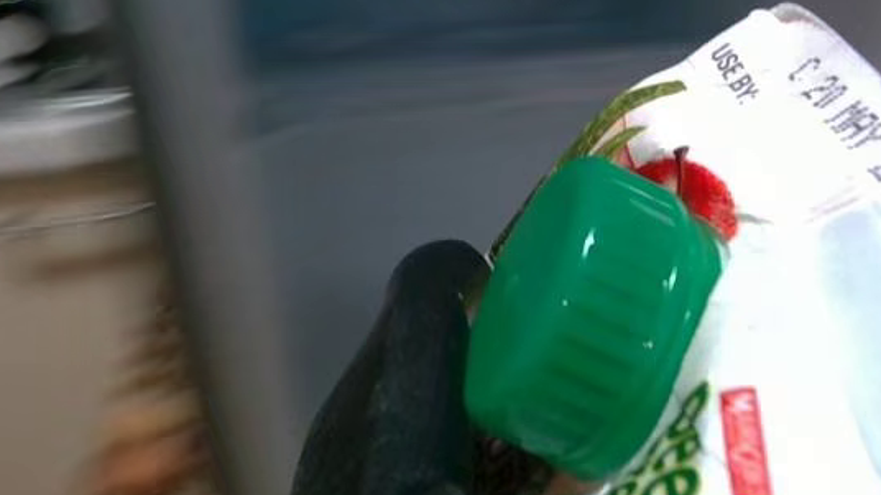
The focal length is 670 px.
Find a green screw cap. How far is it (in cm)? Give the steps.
Location: (592, 313)
Edge pixels: (526, 451), (648, 182)
Size in the image = sqrt((648 - 526)^2 + (451 - 182)^2) = 295 px
Physical size ≈ 2.8 cm
Depth = focal length * physical size / size in the image = 670 * 2.8 / 295 = 6.4 cm
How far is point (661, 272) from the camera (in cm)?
6.0
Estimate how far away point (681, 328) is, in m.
0.060
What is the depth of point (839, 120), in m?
0.070
